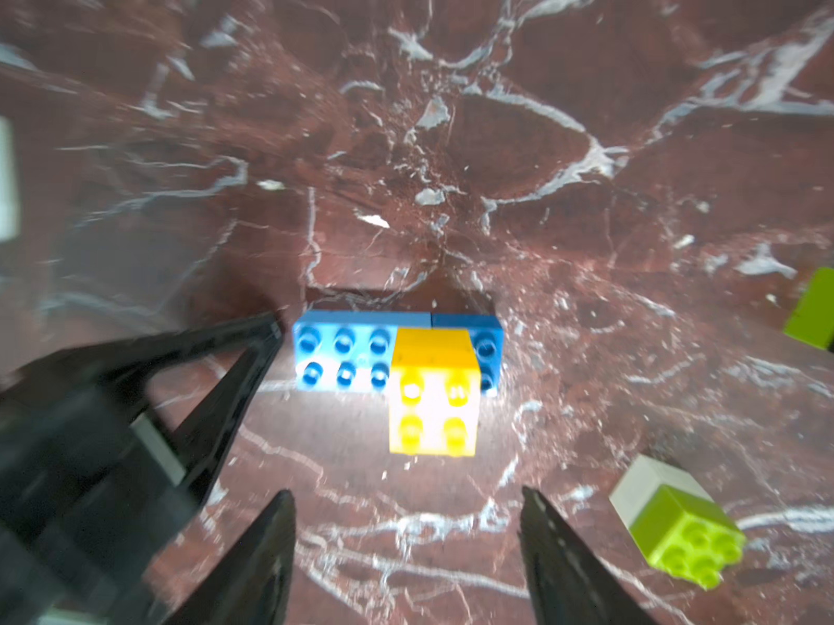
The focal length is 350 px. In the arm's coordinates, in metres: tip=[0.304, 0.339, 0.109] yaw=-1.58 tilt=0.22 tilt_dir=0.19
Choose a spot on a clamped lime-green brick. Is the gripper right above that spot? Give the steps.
Clamped lime-green brick: pixel (684, 532)
Where the gripper would land: (413, 433)
Offset right in the picture ≈ 0.125 m
Offset up in the picture ≈ -0.061 m
Picture right, in the arm's axes = (cos(yaw), sin(yaw)) = (cos(-1.58), sin(-1.58)) = (-0.009, -1.000)
Picture up, in the arm's axes = (-sin(yaw), cos(yaw)) = (1.000, -0.009)
Move = offset right × picture right + offset up × picture up = 0.125 × (-0.009, -1.000) + (-0.061) × (1.000, -0.009) = (-0.062, -0.124) m
Target = tip + move = (0.304, 0.339) + (-0.062, -0.124) = (0.242, 0.215) m
Length of the move = √((-0.062)² + (-0.124)²) = 0.139 m
Lined up (within 0.02 m)? 0.139 ≥ 0.02, so no
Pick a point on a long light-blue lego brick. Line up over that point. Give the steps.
Long light-blue lego brick: pixel (343, 344)
Where the gripper would land: (413, 433)
Offset right in the picture ≈ -0.034 m
Offset up in the picture ≈ 0.018 m
Picture right, in the arm's axes = (cos(yaw), sin(yaw)) = (cos(-1.58), sin(-1.58)) = (-0.009, -1.000)
Picture up, in the arm's axes = (-sin(yaw), cos(yaw)) = (1.000, -0.009)
Move = offset right × picture right + offset up × picture up = -0.034 × (-0.009, -1.000) + 0.018 × (1.000, -0.009) = (0.018, 0.034) m
Target = tip + move = (0.304, 0.339) + (0.018, 0.034) = (0.322, 0.373) m
Length of the move = √(0.018² + 0.034²) = 0.038 m
Lined up before moving (within 0.02 m)? 0.038 ≥ 0.02, so no
